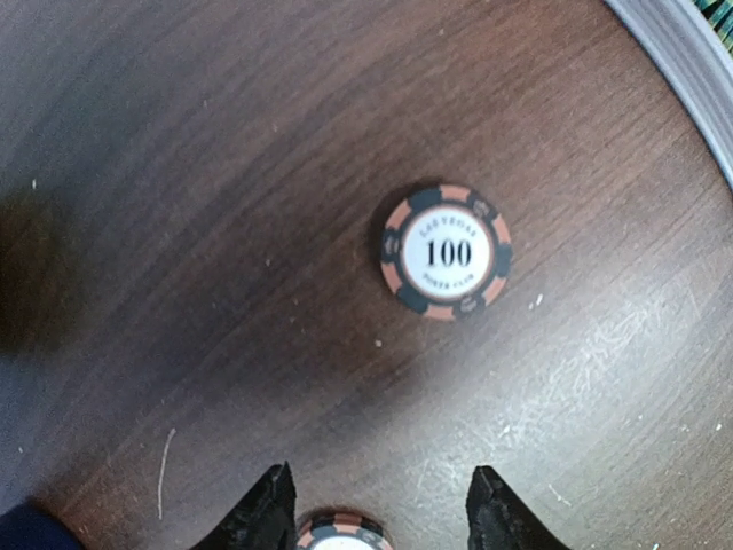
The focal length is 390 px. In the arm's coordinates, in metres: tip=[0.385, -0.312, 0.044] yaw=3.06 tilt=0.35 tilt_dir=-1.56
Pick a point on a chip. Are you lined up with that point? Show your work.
Chip: pixel (447, 243)
Spot straight below the gripper: (384, 432)
Gap right in the image ≈ 0.019 m
Gap up in the image ≈ 0.065 m
Image right, in the arm's axes = (cos(yaw), sin(yaw)) = (cos(3.06), sin(3.06)) = (-0.997, 0.082)
Image up, in the arm's axes = (-sin(yaw), cos(yaw)) = (-0.082, -0.997)
Move = gap right × image right + gap up × image up = 0.019 × (-0.997, 0.082) + 0.065 × (-0.082, -0.997) = (-0.024, -0.063) m
Target = tip + move = (0.385, -0.312) + (-0.024, -0.063) = (0.361, -0.375) m
Length of the move = √((-0.024)² + (-0.063)²) = 0.067 m
Lined up (within 0.02 m)? 0.067 ≥ 0.02, so no
